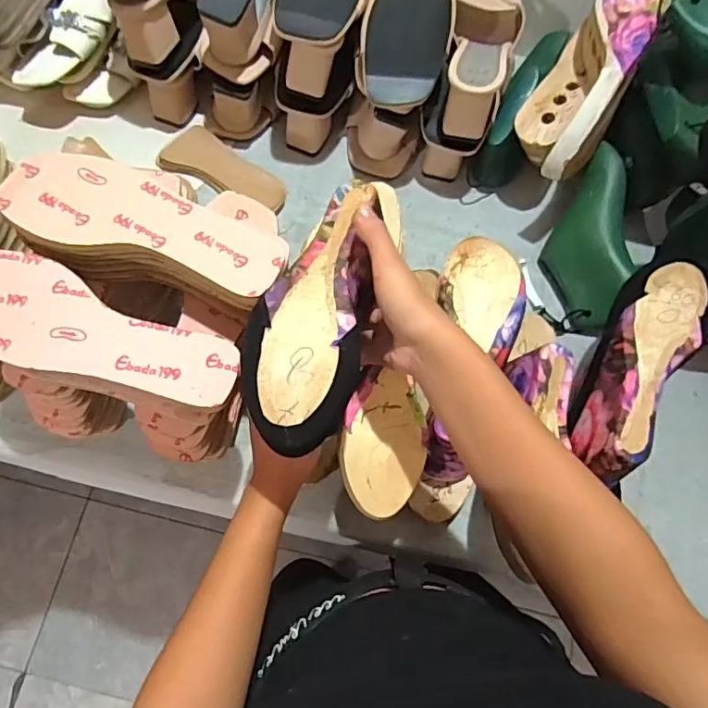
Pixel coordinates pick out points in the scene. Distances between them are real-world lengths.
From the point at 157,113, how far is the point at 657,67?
57.8 centimetres

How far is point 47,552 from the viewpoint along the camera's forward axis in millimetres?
1176

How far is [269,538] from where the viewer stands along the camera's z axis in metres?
0.389

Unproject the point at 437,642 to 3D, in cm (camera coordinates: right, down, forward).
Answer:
(4.5, 15.7, 26.9)

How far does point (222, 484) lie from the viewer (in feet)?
1.762

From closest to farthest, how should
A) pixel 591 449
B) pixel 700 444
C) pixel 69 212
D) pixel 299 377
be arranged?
1. pixel 299 377
2. pixel 69 212
3. pixel 591 449
4. pixel 700 444

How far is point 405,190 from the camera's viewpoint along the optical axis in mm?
697

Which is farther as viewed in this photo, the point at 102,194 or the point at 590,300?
the point at 590,300

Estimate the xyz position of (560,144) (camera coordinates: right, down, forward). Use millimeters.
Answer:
(210, -210, 576)

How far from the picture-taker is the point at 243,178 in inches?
27.08

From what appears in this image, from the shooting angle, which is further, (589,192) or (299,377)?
(589,192)

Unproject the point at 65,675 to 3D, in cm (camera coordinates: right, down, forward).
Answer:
(-66.0, 73.2, 108.4)

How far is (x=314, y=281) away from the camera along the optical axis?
0.376 meters

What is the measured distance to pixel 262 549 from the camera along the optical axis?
1.253ft

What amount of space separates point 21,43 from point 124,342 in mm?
482

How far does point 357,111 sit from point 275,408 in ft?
1.635

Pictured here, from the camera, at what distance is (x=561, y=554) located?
310mm

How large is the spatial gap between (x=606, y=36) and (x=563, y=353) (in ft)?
1.108

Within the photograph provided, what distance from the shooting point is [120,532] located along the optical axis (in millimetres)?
1205

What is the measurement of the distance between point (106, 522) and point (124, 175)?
40.52 inches

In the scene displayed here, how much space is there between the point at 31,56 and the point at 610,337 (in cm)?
73.9

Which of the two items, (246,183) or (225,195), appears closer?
(225,195)

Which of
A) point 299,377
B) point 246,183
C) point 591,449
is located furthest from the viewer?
point 246,183
